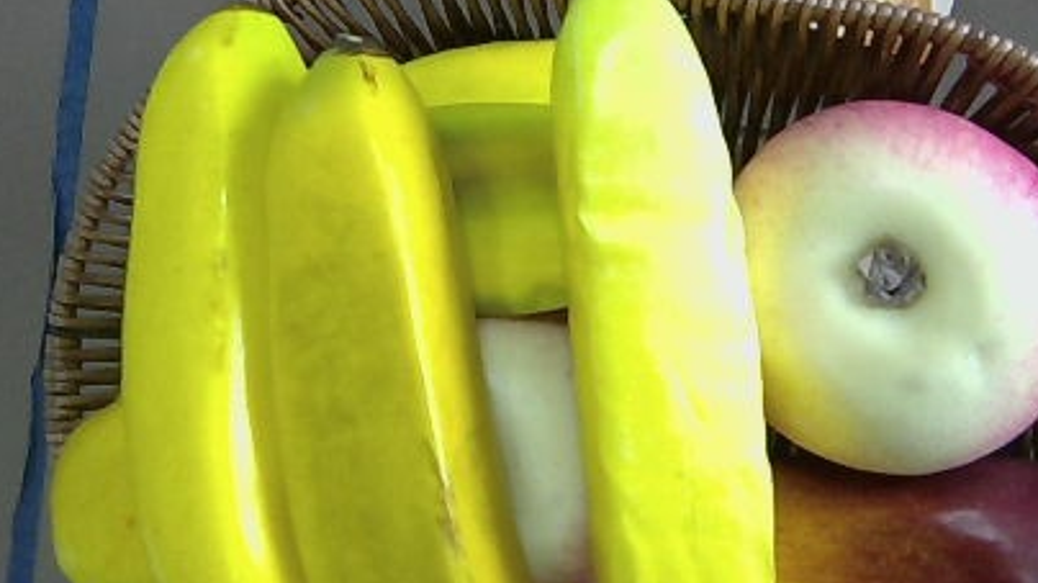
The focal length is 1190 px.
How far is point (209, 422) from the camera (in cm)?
23.9
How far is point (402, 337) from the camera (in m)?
0.228
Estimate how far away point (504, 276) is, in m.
0.268
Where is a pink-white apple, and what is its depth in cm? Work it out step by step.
Pixel: (913, 252)
Endpoints: (895, 104), (944, 468)
Size in pixels = √((944 − 895)² + (468 − 104)²) = 367 px
Physical size ≈ 7.6 cm
Depth = focal length × physical size ÷ size in pixels = 1190 × 7.6 ÷ 367 = 24.6 cm
